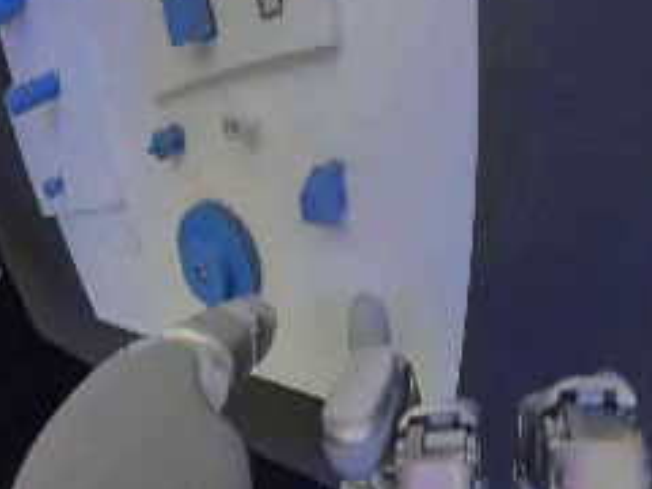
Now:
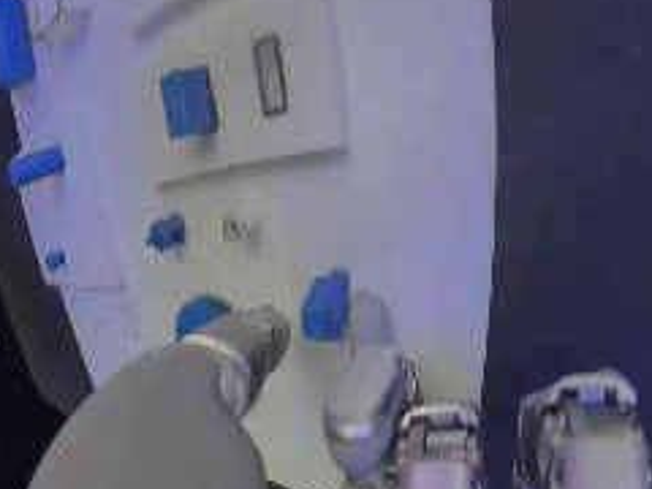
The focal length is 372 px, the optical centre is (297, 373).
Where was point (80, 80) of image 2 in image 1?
[74, 5]
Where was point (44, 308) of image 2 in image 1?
[42, 240]
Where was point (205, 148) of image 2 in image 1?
[204, 54]
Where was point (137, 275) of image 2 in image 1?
[137, 190]
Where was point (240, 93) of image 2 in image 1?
[238, 0]
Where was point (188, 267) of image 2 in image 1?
[189, 173]
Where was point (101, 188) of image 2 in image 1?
[100, 107]
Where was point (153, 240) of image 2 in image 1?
[154, 150]
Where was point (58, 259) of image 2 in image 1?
[56, 186]
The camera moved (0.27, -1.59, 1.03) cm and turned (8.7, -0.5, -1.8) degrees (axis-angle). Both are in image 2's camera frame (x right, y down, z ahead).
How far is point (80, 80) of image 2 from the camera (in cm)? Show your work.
Same point in image 1: (74, 5)
Lens distortion: too large to triangulate
Depth by eye ≈ 18.5 cm
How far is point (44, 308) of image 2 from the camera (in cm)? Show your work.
Same point in image 1: (42, 240)
Lens distortion: too large to triangulate
Depth by eye ≈ 39.5 cm
